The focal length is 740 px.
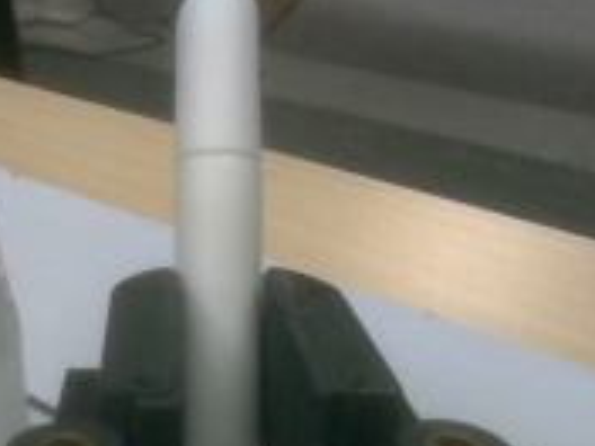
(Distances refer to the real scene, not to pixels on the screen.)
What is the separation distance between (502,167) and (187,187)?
5.050 feet

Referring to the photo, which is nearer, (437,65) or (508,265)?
(508,265)

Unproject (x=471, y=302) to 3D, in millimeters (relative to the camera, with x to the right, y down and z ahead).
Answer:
(70, 34, 322)

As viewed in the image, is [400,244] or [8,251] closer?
[8,251]

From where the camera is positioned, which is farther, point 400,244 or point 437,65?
point 437,65

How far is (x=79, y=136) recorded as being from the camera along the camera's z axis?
1.316 ft

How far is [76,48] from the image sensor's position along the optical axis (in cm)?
187.7

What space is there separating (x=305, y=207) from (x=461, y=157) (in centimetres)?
127.3

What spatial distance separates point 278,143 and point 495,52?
2.182 ft

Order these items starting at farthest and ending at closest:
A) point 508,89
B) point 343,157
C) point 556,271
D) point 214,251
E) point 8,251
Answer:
1. point 508,89
2. point 343,157
3. point 556,271
4. point 8,251
5. point 214,251

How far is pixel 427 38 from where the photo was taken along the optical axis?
1.98 m

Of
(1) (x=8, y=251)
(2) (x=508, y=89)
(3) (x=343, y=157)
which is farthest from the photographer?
(2) (x=508, y=89)

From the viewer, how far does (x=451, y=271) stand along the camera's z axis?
33.6 centimetres

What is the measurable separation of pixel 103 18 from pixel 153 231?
185.5cm

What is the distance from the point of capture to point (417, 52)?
192.9 centimetres

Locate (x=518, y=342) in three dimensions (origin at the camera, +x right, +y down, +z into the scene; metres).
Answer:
(0.077, 0.043, 0.278)

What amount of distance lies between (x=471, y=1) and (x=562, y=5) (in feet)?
0.76

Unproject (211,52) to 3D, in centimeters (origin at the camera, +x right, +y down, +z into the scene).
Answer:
(-1.1, -2.2, 9.4)

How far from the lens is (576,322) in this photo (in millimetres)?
318

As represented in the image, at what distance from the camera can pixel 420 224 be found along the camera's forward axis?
0.36 metres

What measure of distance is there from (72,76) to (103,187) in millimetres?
1513

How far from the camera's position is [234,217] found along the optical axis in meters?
0.09

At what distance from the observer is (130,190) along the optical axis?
1.199 ft
